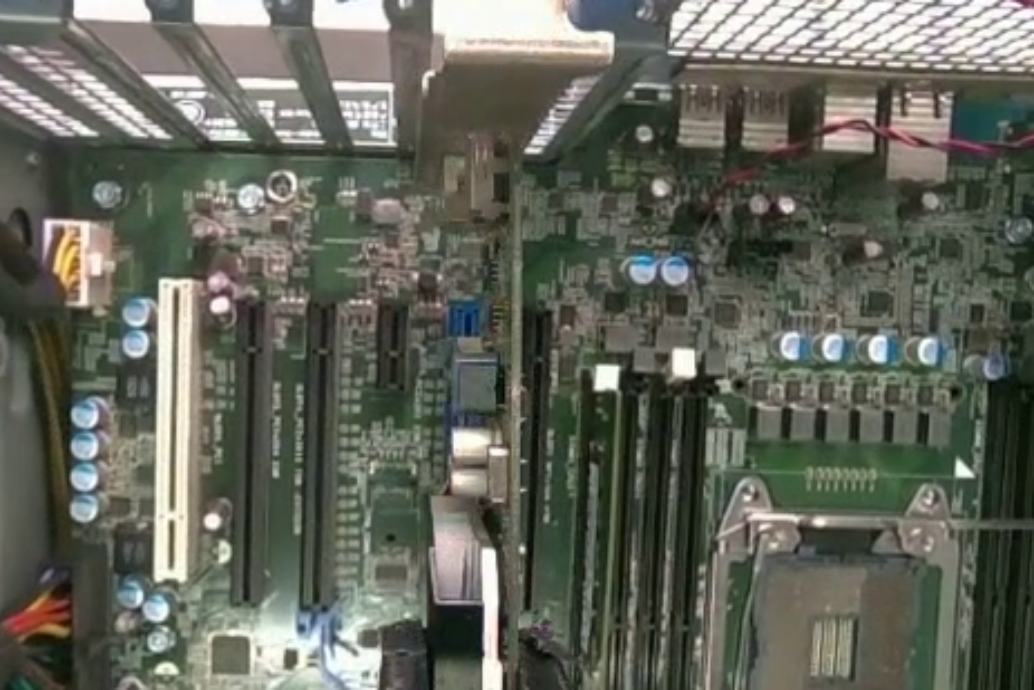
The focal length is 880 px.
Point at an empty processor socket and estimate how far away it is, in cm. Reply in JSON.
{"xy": [834, 641], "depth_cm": 26.6}
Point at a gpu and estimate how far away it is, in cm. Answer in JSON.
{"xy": [472, 615], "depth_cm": 13.1}
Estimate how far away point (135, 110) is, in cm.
21.1
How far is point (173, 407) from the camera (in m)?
0.25
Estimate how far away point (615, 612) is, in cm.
26.4
